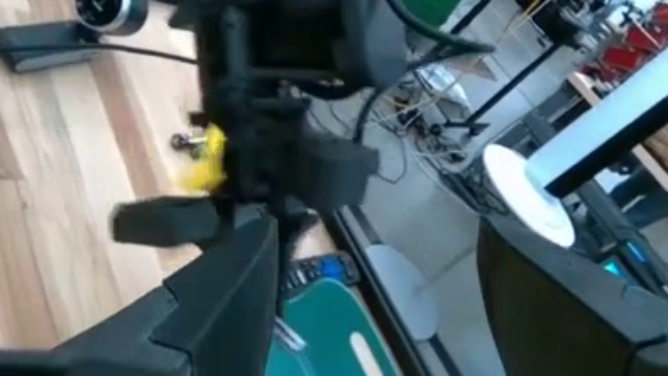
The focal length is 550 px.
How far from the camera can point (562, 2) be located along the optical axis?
2.944 m

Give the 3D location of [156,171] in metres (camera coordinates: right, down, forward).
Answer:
(-0.174, -0.016, 0.532)

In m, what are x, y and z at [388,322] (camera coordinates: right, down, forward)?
(0.058, 0.143, 0.598)

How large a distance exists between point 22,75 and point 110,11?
103 mm

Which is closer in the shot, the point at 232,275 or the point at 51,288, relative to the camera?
the point at 232,275

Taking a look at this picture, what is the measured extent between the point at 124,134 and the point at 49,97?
75 millimetres

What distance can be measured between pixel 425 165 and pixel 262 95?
2907 mm

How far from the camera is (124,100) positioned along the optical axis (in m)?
0.561

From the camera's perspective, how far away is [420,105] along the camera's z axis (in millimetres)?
3408

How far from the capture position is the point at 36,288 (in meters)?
0.390

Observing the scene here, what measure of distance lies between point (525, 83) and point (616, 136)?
2212mm

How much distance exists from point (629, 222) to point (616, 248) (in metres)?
0.228

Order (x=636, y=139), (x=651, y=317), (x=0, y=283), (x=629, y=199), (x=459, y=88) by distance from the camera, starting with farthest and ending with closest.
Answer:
(x=459, y=88)
(x=629, y=199)
(x=636, y=139)
(x=0, y=283)
(x=651, y=317)

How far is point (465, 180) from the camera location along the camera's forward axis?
11.060ft

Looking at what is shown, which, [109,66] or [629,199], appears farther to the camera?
[629,199]

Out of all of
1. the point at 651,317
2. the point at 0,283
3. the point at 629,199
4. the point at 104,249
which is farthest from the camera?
the point at 629,199

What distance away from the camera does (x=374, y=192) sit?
266.2 cm

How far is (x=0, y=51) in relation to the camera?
0.479 m

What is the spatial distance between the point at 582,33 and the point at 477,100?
0.855 m

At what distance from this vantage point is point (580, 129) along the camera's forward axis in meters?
1.707

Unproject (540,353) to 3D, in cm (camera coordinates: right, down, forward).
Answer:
(3.1, 2.5, 8.5)

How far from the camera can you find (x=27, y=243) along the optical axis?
15.96 inches

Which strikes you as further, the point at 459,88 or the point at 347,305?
the point at 459,88
